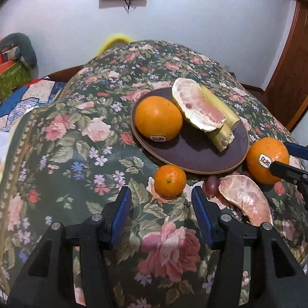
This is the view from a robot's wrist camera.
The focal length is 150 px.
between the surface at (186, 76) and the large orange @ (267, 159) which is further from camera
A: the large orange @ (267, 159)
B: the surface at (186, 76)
B
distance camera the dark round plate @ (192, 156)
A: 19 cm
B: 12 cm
A
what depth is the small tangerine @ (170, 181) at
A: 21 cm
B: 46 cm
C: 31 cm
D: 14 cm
D
